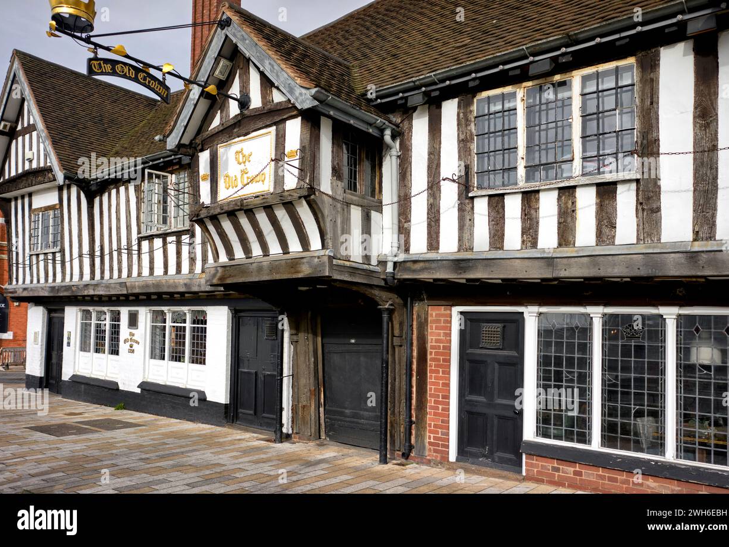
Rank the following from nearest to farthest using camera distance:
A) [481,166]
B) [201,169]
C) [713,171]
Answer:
[713,171] < [481,166] < [201,169]

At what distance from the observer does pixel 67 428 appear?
39.0 ft

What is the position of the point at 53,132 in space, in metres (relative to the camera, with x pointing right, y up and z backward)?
(-7.93, 3.58, -15.04)

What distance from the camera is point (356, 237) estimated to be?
27.3ft

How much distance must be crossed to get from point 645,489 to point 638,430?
2.11 ft

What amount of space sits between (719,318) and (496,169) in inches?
125

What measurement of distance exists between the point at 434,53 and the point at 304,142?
2610 mm

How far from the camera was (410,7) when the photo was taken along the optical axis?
11.4m

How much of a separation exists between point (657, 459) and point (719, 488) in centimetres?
65

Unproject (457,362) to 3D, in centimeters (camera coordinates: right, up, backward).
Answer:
(132, -127, -830)

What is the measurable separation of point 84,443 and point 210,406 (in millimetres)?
2508

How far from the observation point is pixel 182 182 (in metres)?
12.7

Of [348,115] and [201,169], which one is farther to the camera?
[201,169]

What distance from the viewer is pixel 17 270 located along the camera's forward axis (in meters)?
17.1

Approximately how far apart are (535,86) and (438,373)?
162 inches

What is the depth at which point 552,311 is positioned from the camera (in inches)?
295

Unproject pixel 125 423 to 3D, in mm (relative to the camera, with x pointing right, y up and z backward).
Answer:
(-5068, -3177, -12467)

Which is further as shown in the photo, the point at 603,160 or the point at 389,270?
the point at 389,270

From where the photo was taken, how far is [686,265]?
6.11m

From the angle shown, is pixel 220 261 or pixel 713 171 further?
pixel 220 261

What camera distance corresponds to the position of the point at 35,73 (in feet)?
55.0

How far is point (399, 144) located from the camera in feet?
28.8

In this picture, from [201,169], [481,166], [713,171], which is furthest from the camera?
[201,169]
